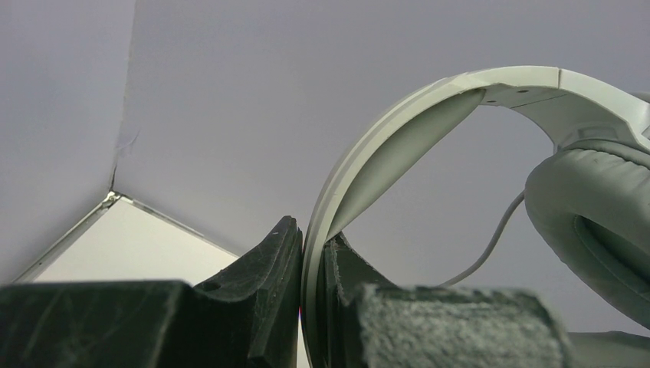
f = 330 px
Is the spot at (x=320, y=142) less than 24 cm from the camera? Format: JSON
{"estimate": false}
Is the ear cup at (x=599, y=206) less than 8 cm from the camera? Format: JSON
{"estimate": false}
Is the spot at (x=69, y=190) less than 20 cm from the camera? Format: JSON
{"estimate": false}
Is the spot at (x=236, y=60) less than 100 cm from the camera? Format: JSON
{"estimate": true}
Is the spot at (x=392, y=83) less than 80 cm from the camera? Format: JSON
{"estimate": true}
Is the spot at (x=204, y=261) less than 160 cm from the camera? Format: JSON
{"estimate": true}
